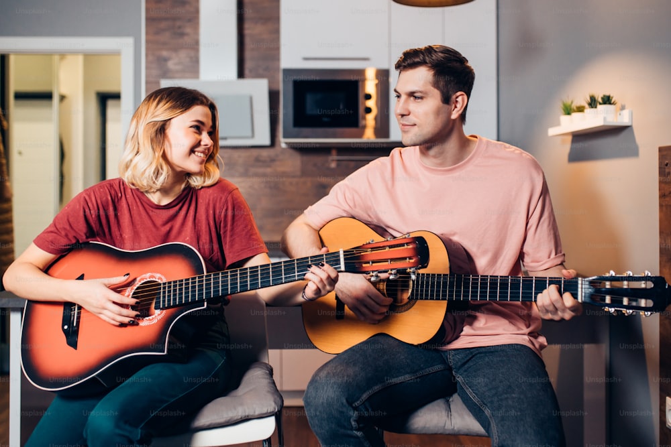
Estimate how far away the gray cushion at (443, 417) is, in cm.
133.5
